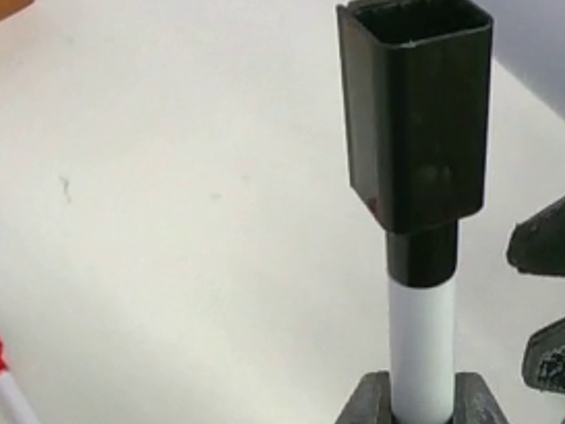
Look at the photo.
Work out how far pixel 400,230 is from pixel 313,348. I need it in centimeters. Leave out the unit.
38.2
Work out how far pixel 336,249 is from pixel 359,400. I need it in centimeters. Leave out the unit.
38.2
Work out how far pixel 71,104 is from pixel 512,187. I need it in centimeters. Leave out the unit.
30.6
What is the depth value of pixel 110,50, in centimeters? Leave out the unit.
54.3
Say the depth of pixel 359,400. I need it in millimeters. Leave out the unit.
126
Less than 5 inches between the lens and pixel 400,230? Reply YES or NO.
YES
